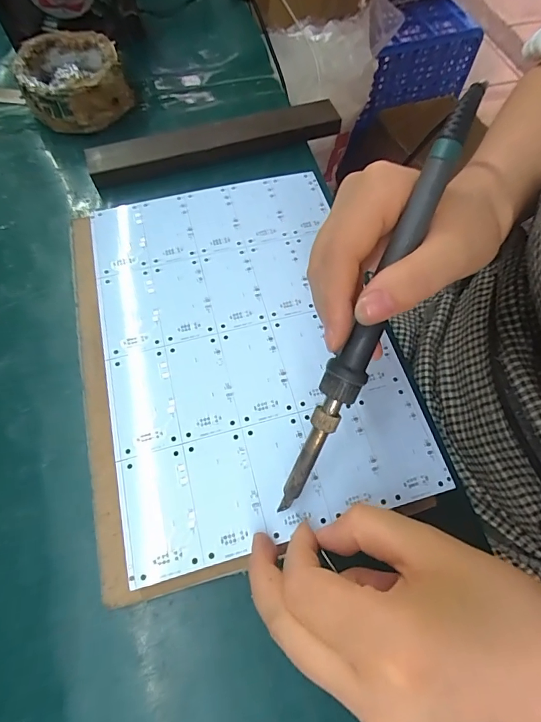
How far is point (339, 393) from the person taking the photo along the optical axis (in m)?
0.19

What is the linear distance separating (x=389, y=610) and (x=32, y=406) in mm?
223

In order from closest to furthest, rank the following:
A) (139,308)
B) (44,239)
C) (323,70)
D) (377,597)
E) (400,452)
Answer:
(377,597) → (400,452) → (139,308) → (44,239) → (323,70)

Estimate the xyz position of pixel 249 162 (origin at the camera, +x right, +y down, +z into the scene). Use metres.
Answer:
(-0.018, -0.168, 0.348)

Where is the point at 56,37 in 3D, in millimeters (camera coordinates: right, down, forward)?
(-180, -273, 348)

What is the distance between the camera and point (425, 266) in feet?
0.55

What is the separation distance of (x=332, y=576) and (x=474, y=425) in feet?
0.70

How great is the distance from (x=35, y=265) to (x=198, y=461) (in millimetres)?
195

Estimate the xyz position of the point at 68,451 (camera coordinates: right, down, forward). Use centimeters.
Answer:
(-11.6, 5.2, 24.7)

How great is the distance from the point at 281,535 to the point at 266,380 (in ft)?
0.27

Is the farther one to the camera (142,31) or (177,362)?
(142,31)

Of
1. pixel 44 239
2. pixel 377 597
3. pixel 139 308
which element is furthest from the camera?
pixel 44 239

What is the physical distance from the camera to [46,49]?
1.164 ft

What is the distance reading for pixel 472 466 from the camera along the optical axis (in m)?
0.33

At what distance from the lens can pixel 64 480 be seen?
0.24 metres

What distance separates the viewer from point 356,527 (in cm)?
17.7

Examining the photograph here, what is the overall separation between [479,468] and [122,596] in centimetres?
26.2

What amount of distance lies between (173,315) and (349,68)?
65.2 centimetres

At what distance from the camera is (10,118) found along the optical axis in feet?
1.20

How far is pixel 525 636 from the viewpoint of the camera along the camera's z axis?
14.1 cm

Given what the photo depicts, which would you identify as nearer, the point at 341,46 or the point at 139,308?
the point at 139,308

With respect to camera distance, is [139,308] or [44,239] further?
[44,239]

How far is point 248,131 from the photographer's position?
34.0 cm
